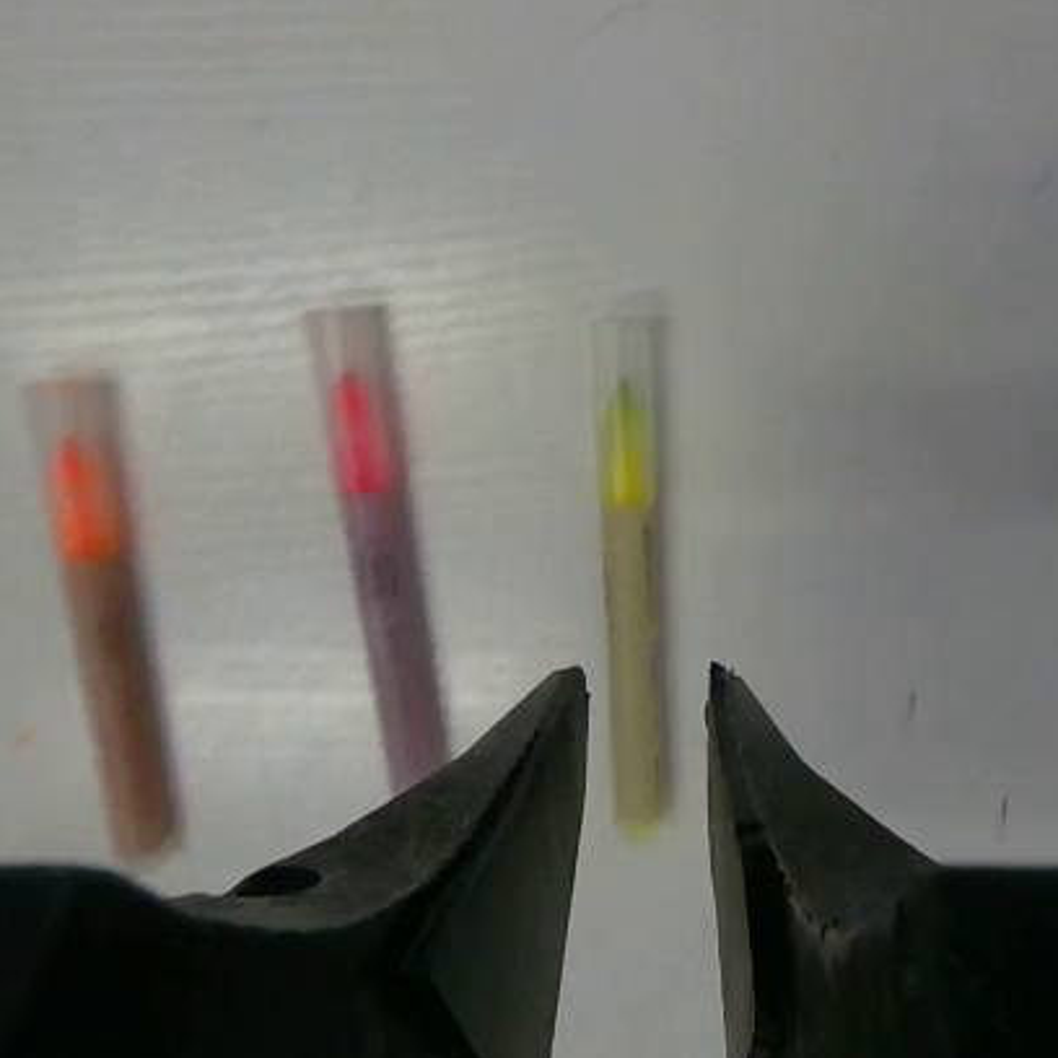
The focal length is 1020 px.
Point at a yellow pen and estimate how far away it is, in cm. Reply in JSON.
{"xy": [626, 340], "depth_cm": 20.4}
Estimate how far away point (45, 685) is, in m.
0.230
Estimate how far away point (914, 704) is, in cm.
22.5
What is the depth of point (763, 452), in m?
0.210
